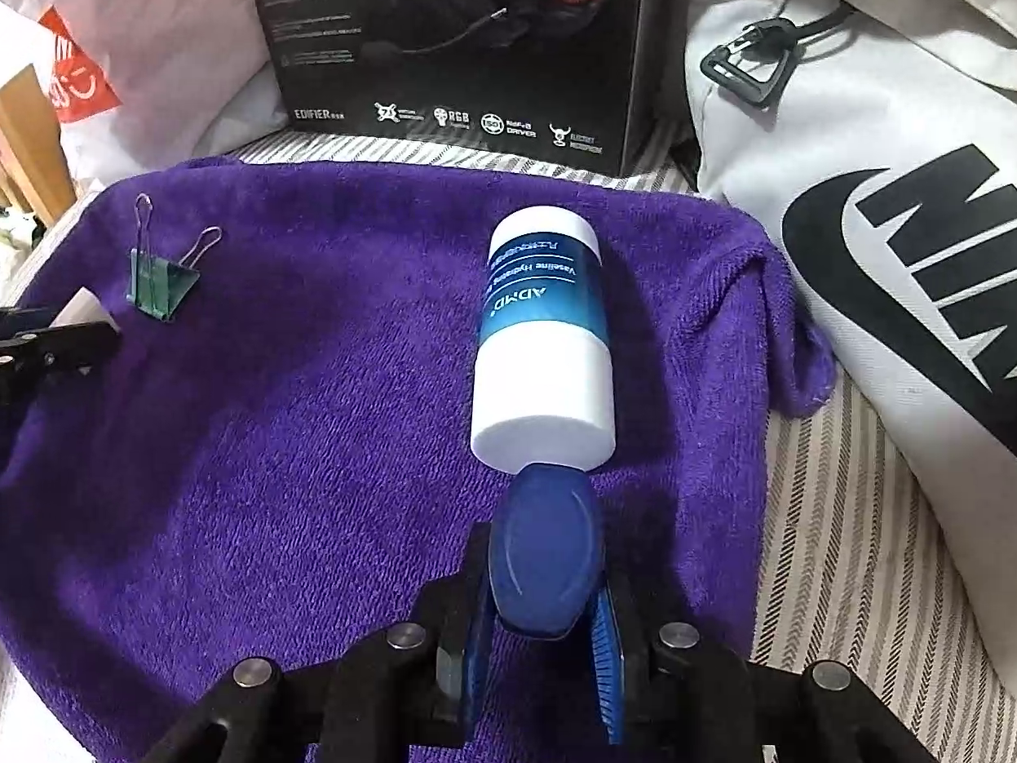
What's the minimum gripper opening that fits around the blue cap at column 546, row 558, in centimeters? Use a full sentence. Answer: The physical width of the blue cap at column 546, row 558 comes out to 2.2 centimeters.
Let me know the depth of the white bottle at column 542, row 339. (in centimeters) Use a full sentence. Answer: The estimated depth of the white bottle at column 542, row 339 from the camera is 11.7 centimeters.
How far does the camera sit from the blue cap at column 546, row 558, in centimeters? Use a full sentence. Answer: Seen from the camera, the blue cap at column 546, row 558 lies at a depth of 9.2 centimeters.
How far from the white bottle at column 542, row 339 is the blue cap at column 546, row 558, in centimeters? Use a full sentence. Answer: In the real scene, the blue cap at column 546, row 558 and the white bottle at column 542, row 339 are separated by 5.1 centimeters, point to point.
